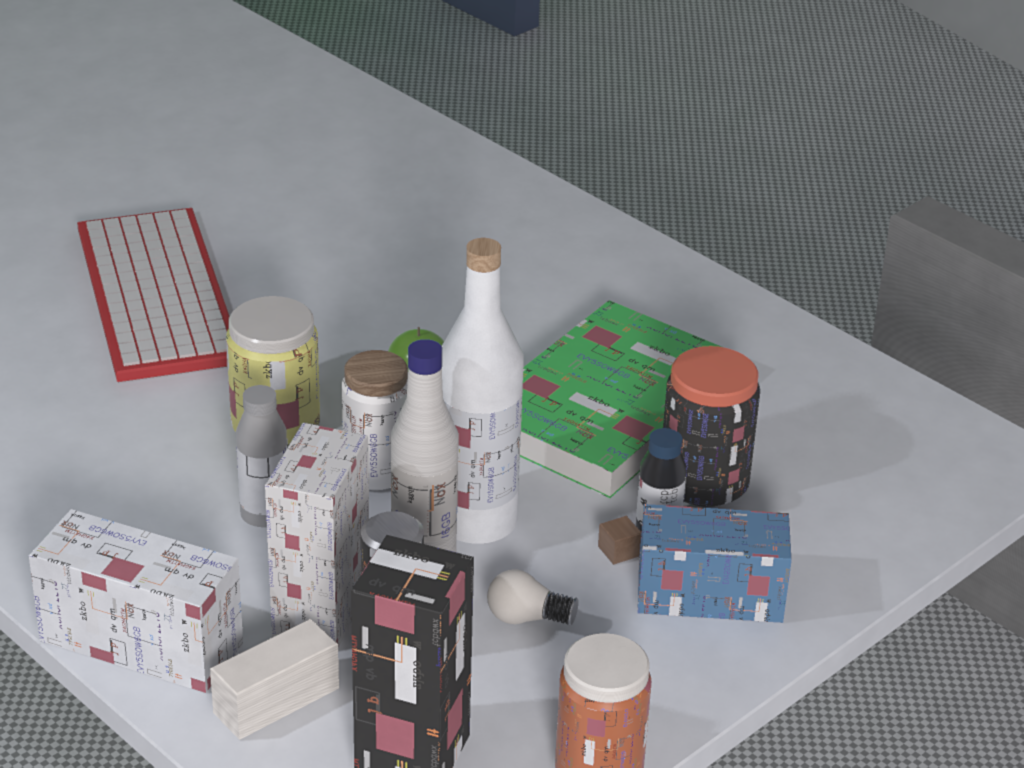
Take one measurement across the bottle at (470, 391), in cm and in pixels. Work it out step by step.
True size ≈ 7.0 cm
Edges: (443, 391), (521, 391)
Size in pixels = 521 - 443 = 78 px
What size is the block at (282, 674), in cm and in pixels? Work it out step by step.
True size ≈ 11.5 cm
Edges: (213, 709), (337, 647)
Size in pixels = sqrt((337 - 213)^2 + (709 - 647)^2) = 139 px
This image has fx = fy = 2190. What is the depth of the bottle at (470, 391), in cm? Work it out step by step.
Distance = focal length * true size / size in pixels = 2190 * 7.0 / 78 = 196.5 cm
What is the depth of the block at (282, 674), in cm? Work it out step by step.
Distance = focal length * true size / size in pixels = 2190 * 11.5 / 139 = 181.2 cm
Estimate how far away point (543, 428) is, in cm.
212.3
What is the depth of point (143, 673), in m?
1.875
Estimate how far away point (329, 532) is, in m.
1.827
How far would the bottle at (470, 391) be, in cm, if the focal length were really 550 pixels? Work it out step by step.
Distance = focal length * true size / size in pixels = 550 * 7.0 / 78 = 49.4 cm
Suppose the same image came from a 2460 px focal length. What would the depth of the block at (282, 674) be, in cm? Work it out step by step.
Distance = focal length * true size / size in pixels = 2460 * 11.5 / 139 = 203.5 cm
